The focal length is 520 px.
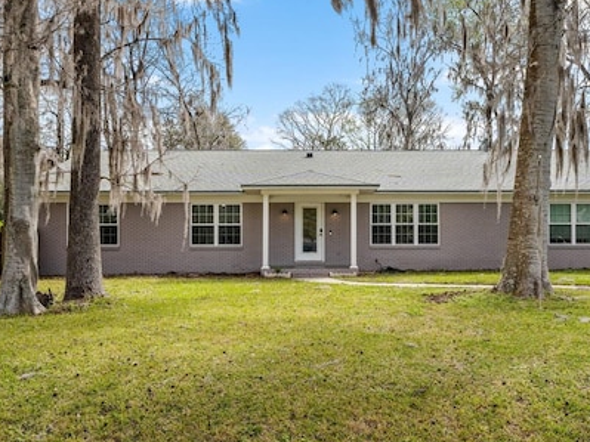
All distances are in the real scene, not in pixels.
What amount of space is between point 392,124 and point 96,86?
21.2 metres

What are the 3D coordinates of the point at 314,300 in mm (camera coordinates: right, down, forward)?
(359, 1427, 9293)

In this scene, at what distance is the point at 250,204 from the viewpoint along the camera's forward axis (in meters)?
15.0

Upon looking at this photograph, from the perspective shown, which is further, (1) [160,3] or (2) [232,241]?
(2) [232,241]

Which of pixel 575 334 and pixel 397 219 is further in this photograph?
pixel 397 219

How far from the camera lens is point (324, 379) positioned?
196 inches

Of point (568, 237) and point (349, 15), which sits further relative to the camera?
point (568, 237)

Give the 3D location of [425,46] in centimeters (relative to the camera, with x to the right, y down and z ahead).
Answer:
(572, -762, 2249)

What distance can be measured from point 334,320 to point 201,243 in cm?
819

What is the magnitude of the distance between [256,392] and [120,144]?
5.68 metres

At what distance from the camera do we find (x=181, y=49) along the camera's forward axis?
8322 millimetres

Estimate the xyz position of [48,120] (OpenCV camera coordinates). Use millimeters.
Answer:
(-7450, -3049, 16663)

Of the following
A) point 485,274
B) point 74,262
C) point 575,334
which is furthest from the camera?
point 485,274

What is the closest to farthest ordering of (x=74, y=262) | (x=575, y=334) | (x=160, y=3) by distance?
(x=575, y=334), (x=160, y=3), (x=74, y=262)

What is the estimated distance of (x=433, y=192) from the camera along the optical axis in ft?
47.2

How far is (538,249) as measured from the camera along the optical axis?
27.4 feet

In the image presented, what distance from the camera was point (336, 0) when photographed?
6750 mm

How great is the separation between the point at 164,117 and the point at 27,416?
22.0ft

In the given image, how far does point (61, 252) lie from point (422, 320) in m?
10.8

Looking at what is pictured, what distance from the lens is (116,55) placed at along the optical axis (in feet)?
28.0

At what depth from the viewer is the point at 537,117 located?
8.26 m

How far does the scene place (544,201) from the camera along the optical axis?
839cm

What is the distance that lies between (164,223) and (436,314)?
30.4 feet
